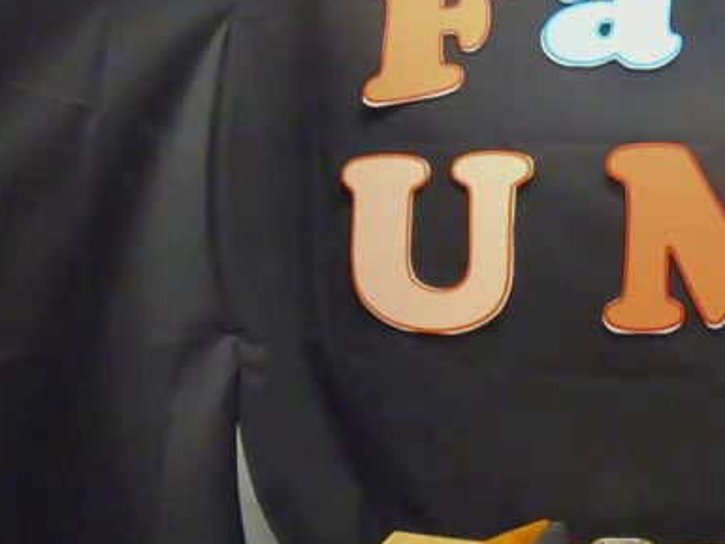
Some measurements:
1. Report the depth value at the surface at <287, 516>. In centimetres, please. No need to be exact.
104 cm.
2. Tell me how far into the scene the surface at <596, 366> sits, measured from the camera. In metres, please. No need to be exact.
0.85 m.
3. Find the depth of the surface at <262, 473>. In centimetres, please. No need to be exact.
104 cm.
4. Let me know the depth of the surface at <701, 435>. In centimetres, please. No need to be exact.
78 cm.
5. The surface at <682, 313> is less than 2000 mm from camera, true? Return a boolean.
True
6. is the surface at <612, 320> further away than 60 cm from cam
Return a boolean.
True
